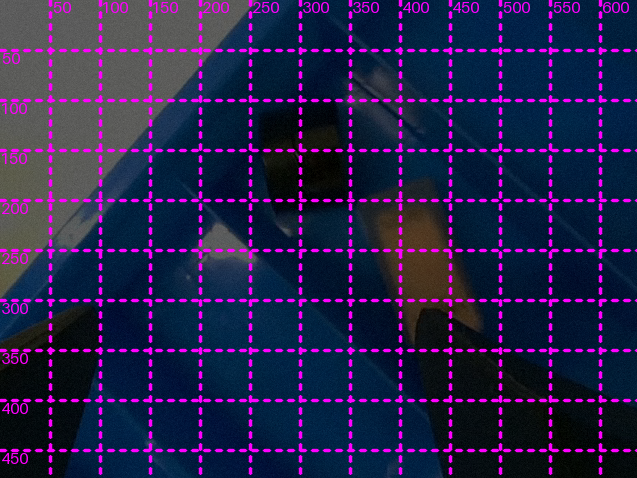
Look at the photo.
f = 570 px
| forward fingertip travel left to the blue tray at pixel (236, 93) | 3.6 in |
